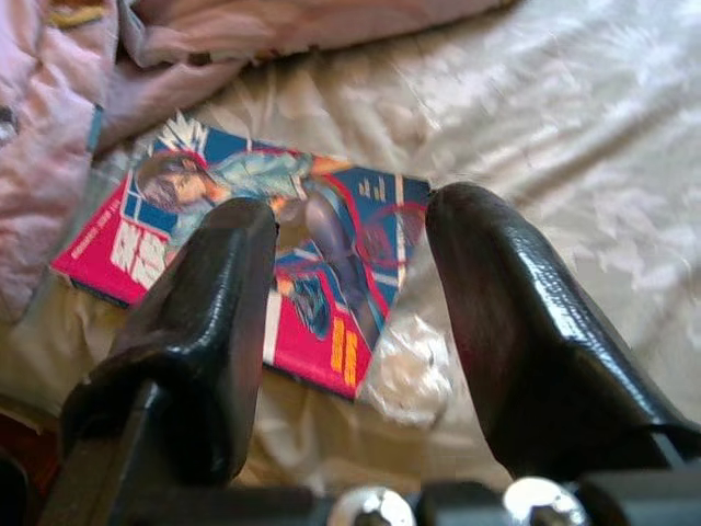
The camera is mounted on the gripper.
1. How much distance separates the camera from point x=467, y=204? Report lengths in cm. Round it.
8 cm.
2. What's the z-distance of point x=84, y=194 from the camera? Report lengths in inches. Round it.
12 in.
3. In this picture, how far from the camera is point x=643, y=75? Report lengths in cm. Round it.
39 cm.
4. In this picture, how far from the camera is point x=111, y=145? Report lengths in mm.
326 mm.
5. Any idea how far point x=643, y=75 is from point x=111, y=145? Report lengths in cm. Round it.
45 cm.
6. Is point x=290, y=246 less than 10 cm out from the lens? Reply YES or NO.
NO.
